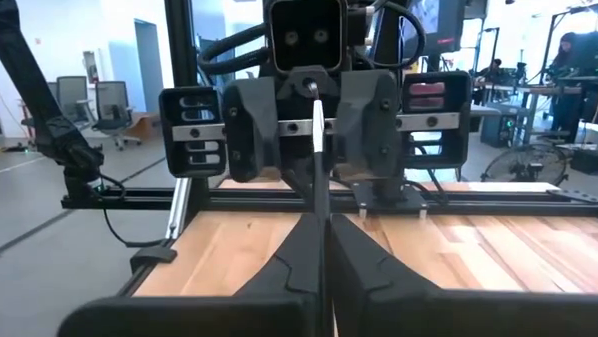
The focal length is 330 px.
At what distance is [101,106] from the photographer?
404.8 cm

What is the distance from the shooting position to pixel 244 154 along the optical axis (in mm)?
185

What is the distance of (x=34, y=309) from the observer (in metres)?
1.51

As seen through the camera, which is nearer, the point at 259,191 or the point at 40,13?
the point at 259,191

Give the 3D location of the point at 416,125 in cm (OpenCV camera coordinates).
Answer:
(6.7, -2.4, 18.6)

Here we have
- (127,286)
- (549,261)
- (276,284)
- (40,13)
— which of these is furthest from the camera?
(40,13)

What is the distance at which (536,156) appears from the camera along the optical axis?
2.72m

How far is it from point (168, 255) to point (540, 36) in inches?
207.19

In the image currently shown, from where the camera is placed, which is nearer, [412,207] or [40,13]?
[412,207]

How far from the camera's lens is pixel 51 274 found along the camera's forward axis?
1787 millimetres

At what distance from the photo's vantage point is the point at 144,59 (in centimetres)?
482.7

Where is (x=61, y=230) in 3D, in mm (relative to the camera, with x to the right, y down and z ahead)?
(-1735, 453, 2291)

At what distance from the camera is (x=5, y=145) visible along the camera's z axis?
14.707 ft

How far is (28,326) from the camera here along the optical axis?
1.41 m

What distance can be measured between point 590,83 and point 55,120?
4.84m

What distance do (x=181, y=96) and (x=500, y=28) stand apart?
17.552ft

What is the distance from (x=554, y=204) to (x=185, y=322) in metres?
0.74
